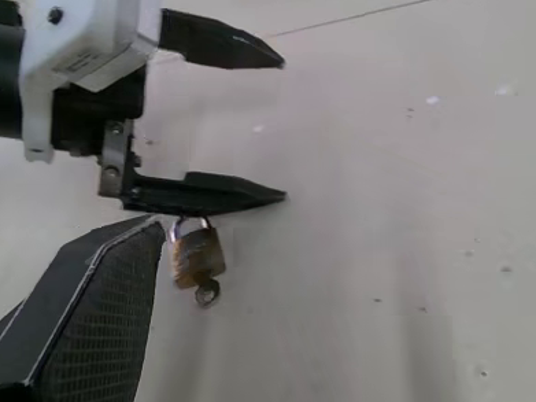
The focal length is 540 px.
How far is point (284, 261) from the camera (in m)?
0.223
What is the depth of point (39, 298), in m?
0.069
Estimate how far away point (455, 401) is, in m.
0.167
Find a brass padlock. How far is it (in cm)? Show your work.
Position in the image: (199, 255)
Edges: (171, 265), (224, 258)
Size in the image = √((224 - 171)² + (265 - 258)²) = 53 px
Physical size ≈ 2.4 cm
Depth = focal length × physical size / size in the image = 540 × 2.4 / 53 = 24.5 cm
